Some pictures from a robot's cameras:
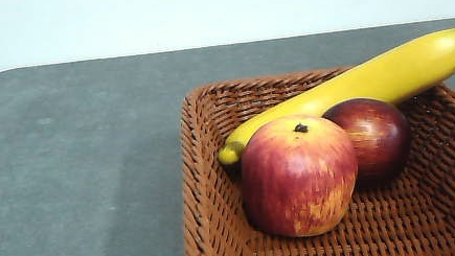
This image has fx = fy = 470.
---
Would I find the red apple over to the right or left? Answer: right
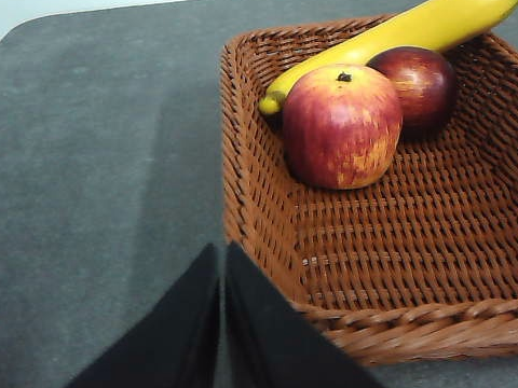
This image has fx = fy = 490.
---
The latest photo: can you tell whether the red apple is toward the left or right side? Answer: right
